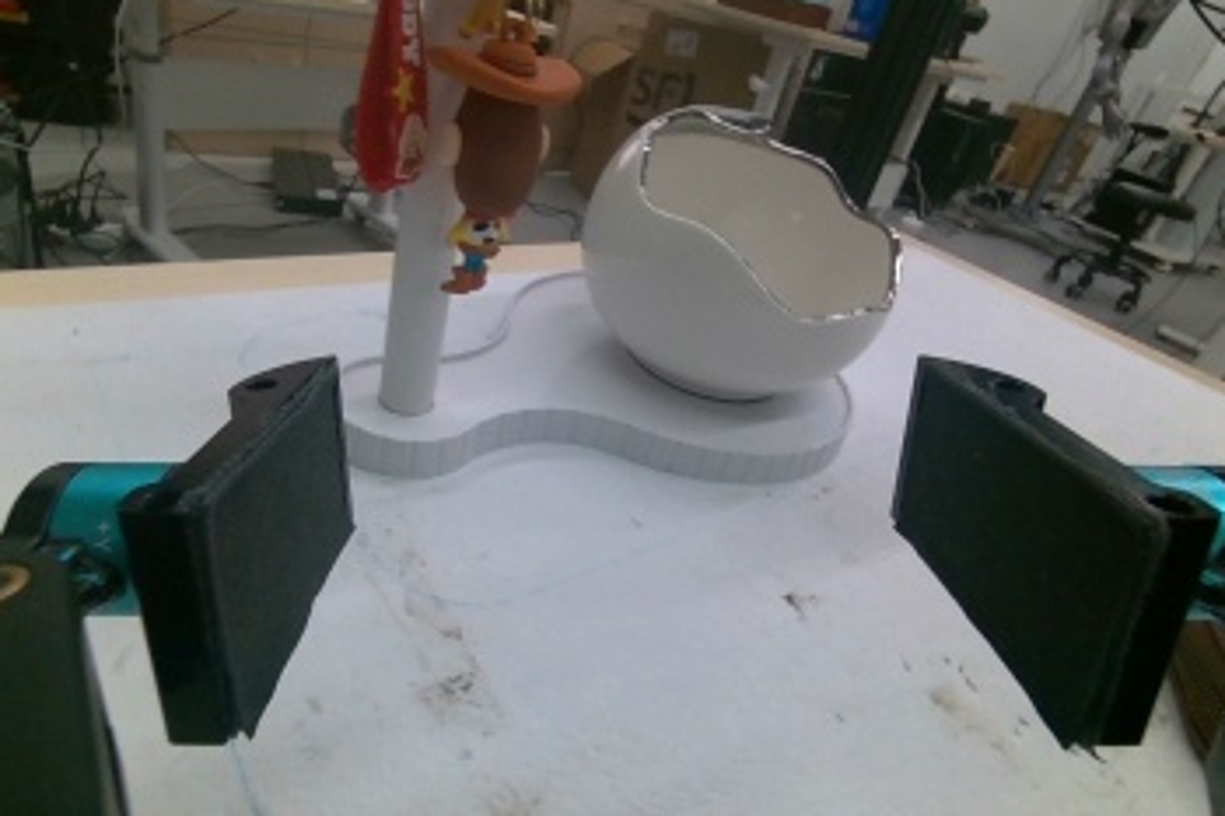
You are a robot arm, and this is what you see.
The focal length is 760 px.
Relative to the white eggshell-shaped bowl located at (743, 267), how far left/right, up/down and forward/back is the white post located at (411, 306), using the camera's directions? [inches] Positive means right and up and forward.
(-4.6, -0.6, -0.8)
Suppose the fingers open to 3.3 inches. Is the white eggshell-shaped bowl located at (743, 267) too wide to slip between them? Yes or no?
yes
